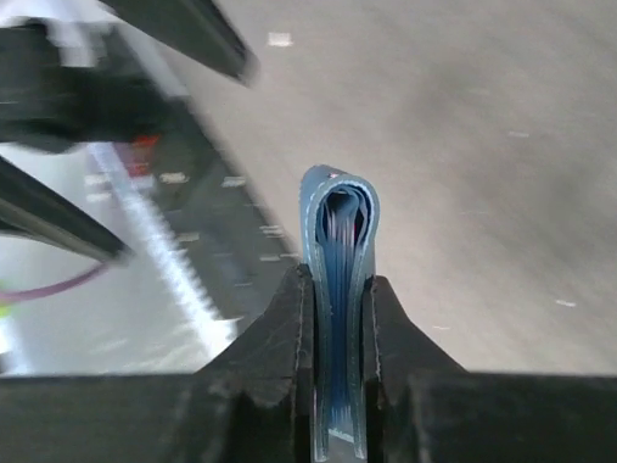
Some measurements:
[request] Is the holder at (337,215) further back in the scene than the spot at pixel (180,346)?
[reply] no
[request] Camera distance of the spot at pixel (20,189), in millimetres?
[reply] roughly 143 millimetres
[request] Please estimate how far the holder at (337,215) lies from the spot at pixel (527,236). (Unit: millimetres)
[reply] roughly 190 millimetres
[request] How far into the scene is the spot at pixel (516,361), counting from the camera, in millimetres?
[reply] roughly 295 millimetres
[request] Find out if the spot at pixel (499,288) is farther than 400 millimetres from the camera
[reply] no
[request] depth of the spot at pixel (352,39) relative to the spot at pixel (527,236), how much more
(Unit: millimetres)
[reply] roughly 69 millimetres
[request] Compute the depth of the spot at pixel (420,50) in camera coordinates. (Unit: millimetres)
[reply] roughly 320 millimetres
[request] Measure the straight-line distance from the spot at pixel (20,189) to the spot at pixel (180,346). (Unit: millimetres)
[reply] roughly 380 millimetres
